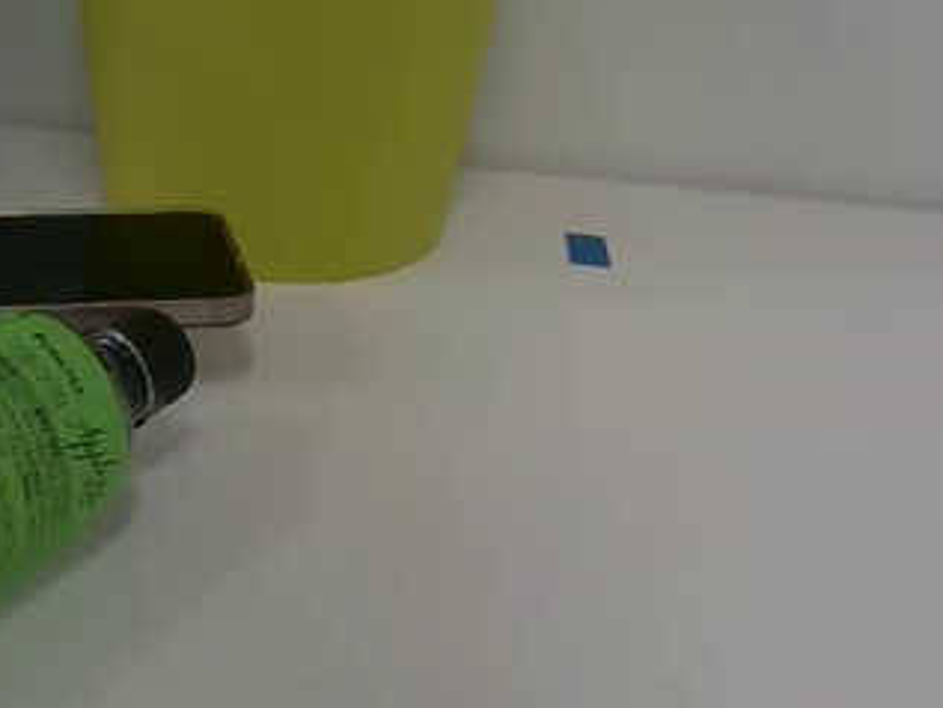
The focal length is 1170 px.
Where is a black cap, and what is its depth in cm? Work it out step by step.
Location: (159, 346)
Edges: (139, 309), (178, 396)
Span in pixels = sqrt((178 - 139)**2 + (396 - 309)**2) = 95 px
Real span ~ 2.8 cm
Depth = focal length * real span / span in pixels = 1170 * 2.8 / 95 = 34.5 cm
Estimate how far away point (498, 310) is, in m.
0.48
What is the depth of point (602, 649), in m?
0.31
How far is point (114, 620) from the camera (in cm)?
30.3
